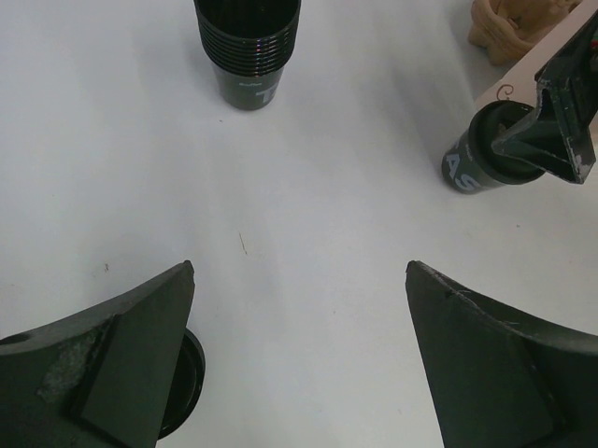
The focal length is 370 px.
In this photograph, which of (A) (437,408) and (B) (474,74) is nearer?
(A) (437,408)

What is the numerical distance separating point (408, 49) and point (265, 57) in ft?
0.810

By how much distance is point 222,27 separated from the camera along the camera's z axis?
34.6cm

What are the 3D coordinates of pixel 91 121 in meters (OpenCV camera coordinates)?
(-0.231, -0.115, 0.396)

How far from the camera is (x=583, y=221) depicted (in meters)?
0.464

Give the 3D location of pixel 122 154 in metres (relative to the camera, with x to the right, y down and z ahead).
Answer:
(-0.195, -0.079, 0.394)

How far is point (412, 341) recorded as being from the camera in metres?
0.400

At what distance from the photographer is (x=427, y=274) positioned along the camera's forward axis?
0.124 meters

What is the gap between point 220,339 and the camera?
372mm

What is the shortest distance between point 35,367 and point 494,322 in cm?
9.3

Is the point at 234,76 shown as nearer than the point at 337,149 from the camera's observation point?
Yes

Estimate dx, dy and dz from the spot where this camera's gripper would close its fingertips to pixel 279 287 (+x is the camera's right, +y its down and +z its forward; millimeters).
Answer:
(-22, 46, 241)

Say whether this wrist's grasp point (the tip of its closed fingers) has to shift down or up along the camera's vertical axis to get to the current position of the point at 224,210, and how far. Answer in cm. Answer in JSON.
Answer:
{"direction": "up", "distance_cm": 3.6}

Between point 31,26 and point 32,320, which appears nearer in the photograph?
point 32,320

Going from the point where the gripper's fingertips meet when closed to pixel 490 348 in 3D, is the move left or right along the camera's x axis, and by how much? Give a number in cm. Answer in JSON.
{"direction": "right", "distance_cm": 4.5}

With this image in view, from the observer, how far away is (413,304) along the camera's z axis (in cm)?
13.9

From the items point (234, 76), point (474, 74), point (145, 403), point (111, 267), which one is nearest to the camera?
point (145, 403)

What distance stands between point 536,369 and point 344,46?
0.472 m

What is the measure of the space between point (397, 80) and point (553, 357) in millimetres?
460

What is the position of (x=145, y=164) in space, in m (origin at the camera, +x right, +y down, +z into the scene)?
(-0.171, -0.068, 0.395)

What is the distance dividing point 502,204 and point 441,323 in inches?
15.83

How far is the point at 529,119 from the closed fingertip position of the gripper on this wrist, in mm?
226

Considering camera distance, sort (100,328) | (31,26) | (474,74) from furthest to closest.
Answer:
1. (474,74)
2. (31,26)
3. (100,328)

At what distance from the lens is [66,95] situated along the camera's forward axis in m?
0.398

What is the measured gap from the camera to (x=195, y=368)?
0.311 m

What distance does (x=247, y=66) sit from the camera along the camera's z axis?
32.3 cm
